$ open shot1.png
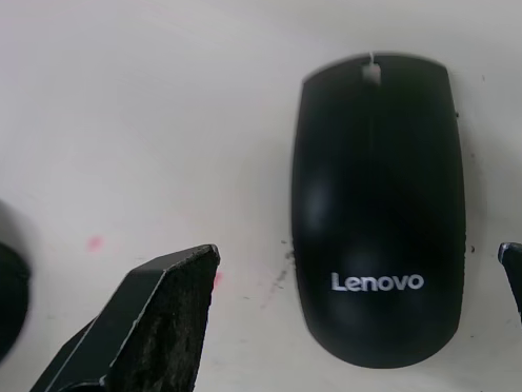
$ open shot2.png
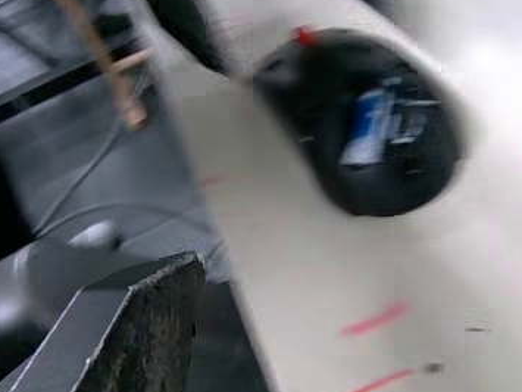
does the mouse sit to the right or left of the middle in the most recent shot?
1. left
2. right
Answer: 2. right
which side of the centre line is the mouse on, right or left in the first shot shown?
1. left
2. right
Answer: 2. right
